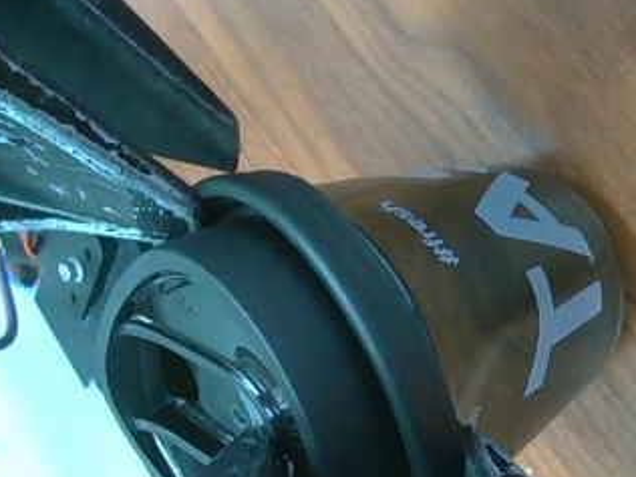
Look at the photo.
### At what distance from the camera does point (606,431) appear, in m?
0.207

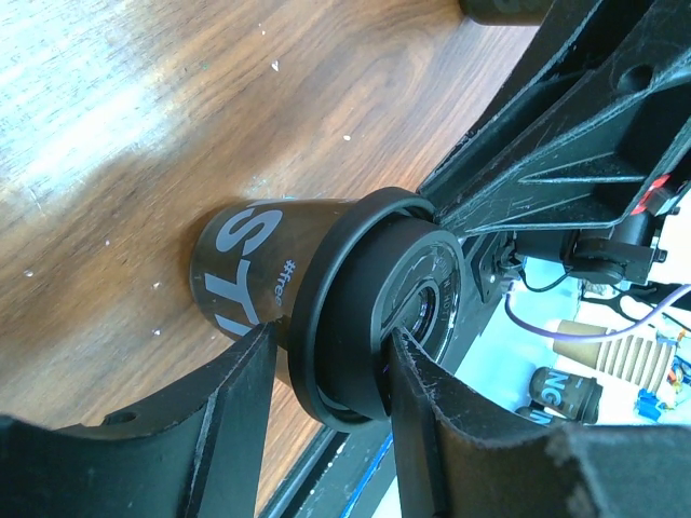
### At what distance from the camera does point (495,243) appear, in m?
0.450

